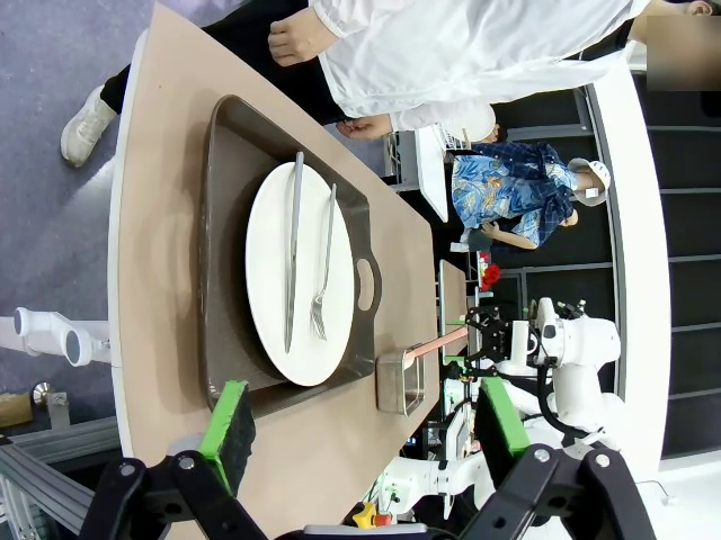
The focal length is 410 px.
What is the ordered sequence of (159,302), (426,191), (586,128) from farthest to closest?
(586,128) → (426,191) → (159,302)

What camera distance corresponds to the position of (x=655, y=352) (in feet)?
11.872

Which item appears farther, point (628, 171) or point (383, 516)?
point (628, 171)

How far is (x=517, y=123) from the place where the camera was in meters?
4.570

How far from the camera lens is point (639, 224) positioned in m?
3.766

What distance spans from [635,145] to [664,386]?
2751mm

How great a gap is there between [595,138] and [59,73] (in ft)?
16.541

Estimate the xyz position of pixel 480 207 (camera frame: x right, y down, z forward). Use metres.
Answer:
(0.629, -0.354, 2.037)

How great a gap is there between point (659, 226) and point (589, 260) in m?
0.940

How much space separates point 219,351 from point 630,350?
464.7 centimetres

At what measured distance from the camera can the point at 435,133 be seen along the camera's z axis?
167.7cm

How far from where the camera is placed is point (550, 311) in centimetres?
67.1

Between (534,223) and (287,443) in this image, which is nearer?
(287,443)

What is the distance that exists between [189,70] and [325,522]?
1.851 feet

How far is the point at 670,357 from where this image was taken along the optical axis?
355.7 cm

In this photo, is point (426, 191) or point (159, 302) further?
point (426, 191)

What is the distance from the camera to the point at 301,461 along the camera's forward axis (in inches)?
18.02

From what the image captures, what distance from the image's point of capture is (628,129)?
3.843 meters

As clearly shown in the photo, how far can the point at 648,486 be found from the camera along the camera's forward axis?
330.7cm

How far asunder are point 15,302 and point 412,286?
1043mm

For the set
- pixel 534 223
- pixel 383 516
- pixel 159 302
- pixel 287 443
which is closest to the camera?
pixel 159 302

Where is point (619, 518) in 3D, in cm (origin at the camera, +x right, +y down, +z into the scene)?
(6.0, 5.6, 6.9)

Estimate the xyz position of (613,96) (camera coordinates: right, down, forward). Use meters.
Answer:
(3.044, -2.152, 3.905)
